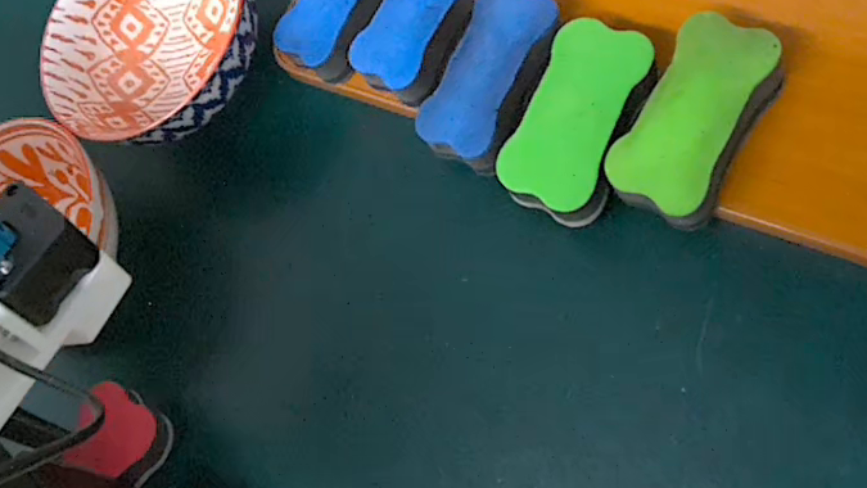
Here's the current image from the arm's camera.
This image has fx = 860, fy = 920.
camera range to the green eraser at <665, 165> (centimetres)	31
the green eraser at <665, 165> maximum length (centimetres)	7
